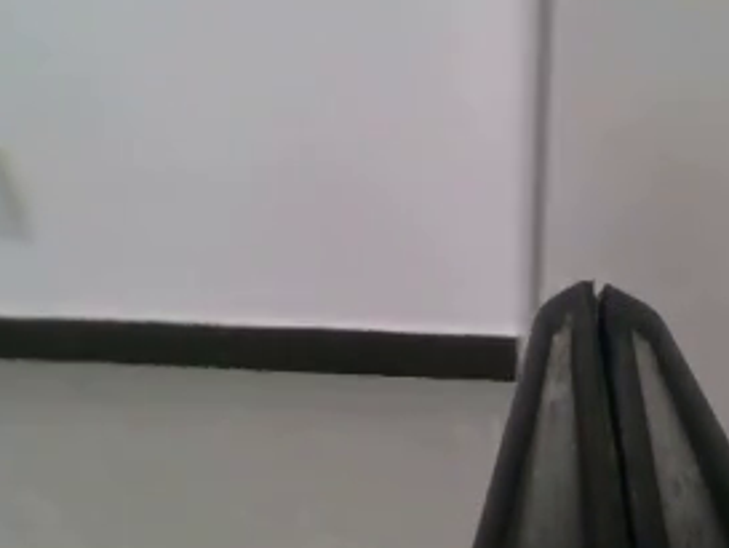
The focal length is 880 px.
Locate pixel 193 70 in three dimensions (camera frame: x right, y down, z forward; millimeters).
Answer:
(-150, -183, 869)

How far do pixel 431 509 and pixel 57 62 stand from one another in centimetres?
56.4

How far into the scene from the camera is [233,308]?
106.4 cm

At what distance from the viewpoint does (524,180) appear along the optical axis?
532mm

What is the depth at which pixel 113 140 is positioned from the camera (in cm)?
93.9

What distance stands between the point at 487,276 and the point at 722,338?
1.279 ft

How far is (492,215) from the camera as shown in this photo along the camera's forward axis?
91.1cm

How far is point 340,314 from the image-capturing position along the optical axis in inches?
41.00

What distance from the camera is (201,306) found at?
42.12 inches

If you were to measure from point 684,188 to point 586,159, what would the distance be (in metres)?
0.065

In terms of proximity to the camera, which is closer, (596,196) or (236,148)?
(596,196)

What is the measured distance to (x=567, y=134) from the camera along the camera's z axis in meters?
0.509

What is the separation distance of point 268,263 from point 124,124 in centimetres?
20.1

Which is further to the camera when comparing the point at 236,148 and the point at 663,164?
the point at 236,148

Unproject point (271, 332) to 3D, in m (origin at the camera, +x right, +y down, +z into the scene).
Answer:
(-0.105, 0.071, 1.068)

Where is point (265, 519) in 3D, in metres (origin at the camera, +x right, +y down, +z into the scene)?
(-0.103, 0.264, 0.958)

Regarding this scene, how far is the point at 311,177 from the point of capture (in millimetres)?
923

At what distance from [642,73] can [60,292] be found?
0.804 m

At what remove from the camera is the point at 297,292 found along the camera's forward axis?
1.031 metres

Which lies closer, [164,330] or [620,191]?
[620,191]

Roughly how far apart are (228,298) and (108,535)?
286 mm
